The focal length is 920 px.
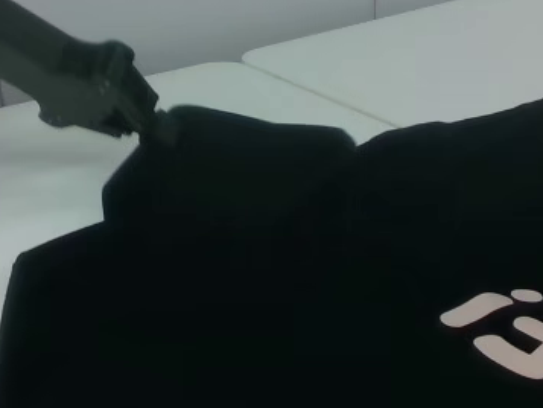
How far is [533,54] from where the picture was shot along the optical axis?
0.778 metres

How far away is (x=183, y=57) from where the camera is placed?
2.844 ft

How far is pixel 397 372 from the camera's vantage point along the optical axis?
0.386 meters

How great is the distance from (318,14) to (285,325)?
555mm

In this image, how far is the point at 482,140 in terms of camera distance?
60.1 centimetres

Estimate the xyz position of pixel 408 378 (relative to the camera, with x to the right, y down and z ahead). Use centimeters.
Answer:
(5.5, 7.1, 38.2)

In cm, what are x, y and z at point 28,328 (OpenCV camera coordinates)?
(-11.2, 5.7, 42.1)

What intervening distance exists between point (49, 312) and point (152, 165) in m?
0.157

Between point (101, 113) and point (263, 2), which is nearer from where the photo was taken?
point (101, 113)

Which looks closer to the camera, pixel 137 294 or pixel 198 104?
pixel 137 294

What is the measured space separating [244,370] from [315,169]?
7.71 inches

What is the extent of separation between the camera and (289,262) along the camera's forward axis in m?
0.468

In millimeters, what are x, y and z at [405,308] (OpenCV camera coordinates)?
(61, 48, 429)

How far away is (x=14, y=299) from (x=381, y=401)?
187 millimetres

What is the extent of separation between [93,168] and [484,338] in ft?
0.989

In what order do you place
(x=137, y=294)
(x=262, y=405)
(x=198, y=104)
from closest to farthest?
(x=262, y=405) → (x=137, y=294) → (x=198, y=104)

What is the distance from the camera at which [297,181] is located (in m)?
0.546

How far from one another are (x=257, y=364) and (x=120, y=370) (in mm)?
58

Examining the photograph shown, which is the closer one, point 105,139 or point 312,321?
point 312,321

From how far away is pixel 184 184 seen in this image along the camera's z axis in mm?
548

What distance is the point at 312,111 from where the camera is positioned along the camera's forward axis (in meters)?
0.682

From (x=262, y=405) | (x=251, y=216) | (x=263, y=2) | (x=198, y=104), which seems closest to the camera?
(x=262, y=405)

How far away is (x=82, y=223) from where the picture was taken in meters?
0.532
